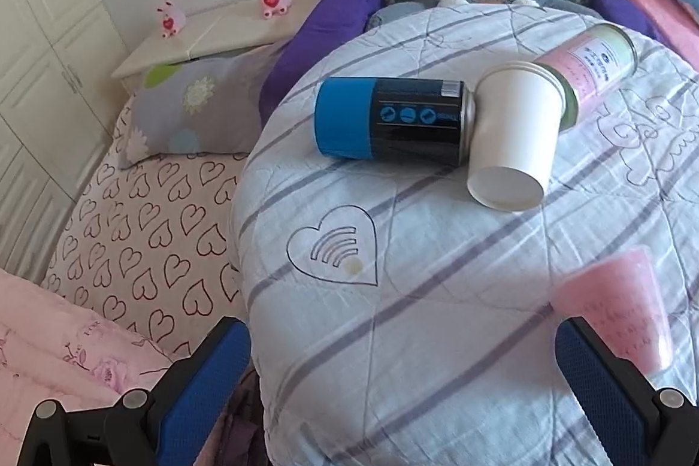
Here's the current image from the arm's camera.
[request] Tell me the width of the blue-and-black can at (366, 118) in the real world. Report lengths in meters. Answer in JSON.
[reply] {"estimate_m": 0.060}
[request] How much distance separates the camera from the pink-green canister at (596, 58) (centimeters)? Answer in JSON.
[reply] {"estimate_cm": 26.4}
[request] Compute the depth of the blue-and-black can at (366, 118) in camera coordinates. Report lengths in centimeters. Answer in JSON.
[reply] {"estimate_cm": 25.3}
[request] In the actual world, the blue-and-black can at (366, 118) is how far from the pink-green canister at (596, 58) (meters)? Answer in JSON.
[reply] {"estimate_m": 0.203}
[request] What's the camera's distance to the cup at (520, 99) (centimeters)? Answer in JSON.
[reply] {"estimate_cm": 23.8}
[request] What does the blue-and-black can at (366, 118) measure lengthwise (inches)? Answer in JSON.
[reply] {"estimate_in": 4.5}
